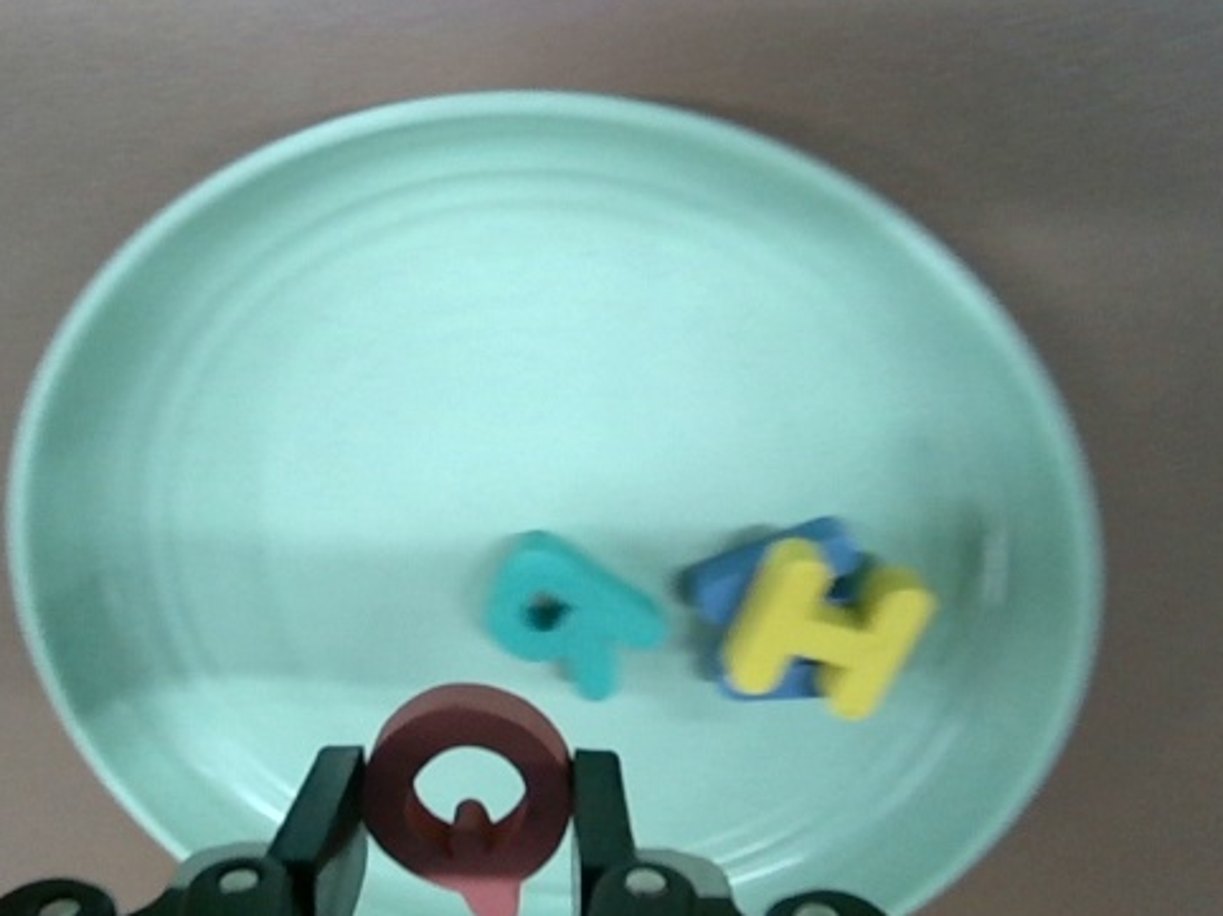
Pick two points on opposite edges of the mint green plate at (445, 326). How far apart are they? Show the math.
Physical span ≈ 18.4 cm
Edges: (18, 437), (1096, 547)
Apparent span = √((1096 - 18)² + (547 - 437)²) = 1084 px
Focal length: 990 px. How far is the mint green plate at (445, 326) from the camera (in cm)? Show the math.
Distance from the camera = focal length · physical span / apparent span = 990 · 18.4 / 1084 = 16.8 cm
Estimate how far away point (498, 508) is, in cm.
19.7
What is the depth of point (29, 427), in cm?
17.1
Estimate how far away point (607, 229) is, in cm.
17.0
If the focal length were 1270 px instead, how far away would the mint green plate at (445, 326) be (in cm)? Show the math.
Distance from the camera = focal length · physical span / apparent span = 1270 · 18.4 / 1084 = 21.6 cm
